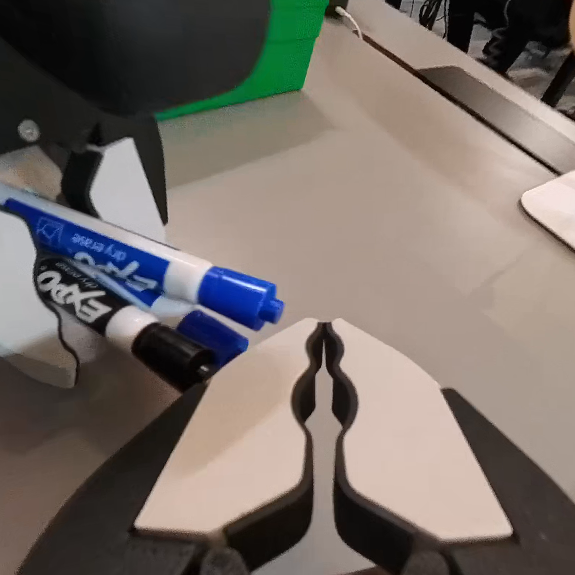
Tell me how far into the scene pixel <218, 508> sits, measured from the camera.
=> 64 mm
depth of pixel <82, 226>
=> 153 mm
Which object lies further away from the lens, pixel <137, 35> or pixel <362, 158>?
=> Pixel <362, 158>
Work out how far pixel <249, 475> is from the camera's viewpoint.
=> 71 mm
What's the length of the vector from pixel <241, 429> to pixel <218, 508>?
=> 19 mm
I'd like to know the distance between pixel <137, 35> and pixel <249, 475>.
=> 73 mm
Let me know the depth of pixel <241, 429>.
=> 82 mm
Tell me how far into the scene pixel <432, 493> sits, measured from the camera.
=> 64 mm
